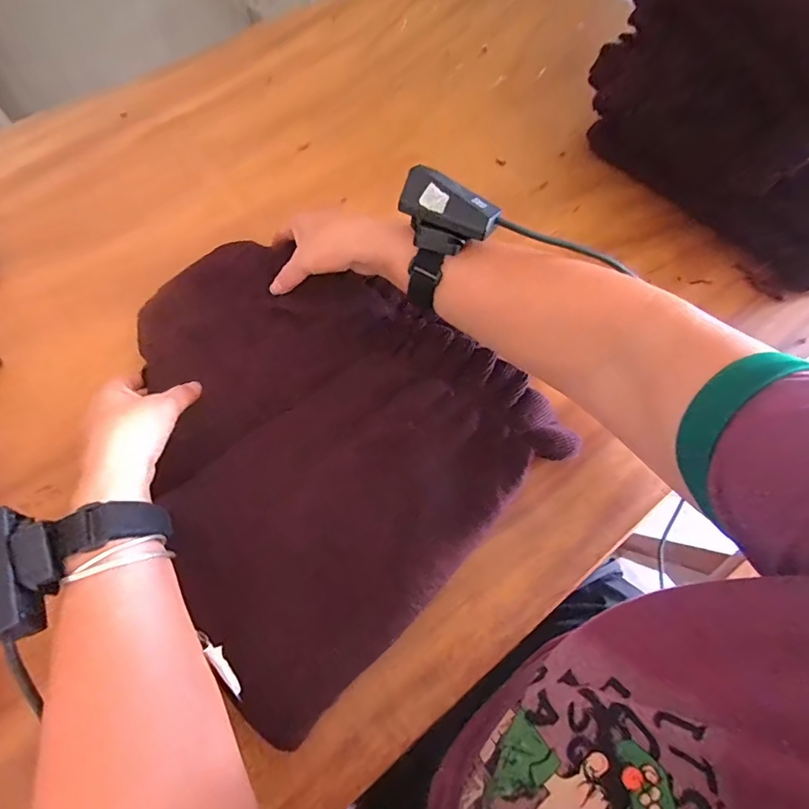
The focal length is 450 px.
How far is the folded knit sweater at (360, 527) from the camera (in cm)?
37.9
